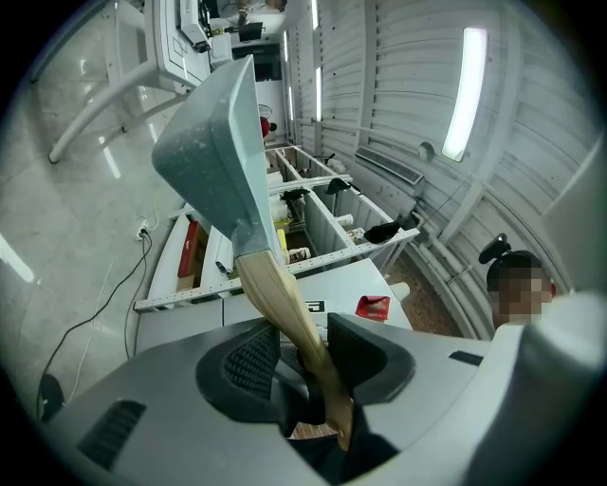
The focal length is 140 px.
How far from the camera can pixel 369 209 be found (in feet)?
3.819

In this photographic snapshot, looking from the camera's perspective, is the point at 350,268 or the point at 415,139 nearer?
the point at 350,268

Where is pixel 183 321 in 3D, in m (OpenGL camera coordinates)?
(-0.660, -0.431, -0.599)

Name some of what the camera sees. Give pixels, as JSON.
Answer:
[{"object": "handle", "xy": [280, 294]}, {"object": "pan", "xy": [213, 142]}]

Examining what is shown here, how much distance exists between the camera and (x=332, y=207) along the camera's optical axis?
1851 mm

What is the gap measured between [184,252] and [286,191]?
43.30 inches

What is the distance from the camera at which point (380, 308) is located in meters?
0.591

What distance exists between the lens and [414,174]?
1278mm

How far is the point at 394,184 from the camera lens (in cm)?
154.5

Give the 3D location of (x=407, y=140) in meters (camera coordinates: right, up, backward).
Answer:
(1.328, 1.318, -1.344)

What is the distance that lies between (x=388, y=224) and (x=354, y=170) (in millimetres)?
1770

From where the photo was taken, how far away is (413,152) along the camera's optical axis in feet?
4.400

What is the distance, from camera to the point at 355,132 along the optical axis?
2.181 m

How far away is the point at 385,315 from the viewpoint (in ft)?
1.851

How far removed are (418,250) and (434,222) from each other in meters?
0.376

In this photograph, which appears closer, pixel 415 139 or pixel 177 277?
pixel 177 277

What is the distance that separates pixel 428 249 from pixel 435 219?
363mm

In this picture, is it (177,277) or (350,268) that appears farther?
(177,277)
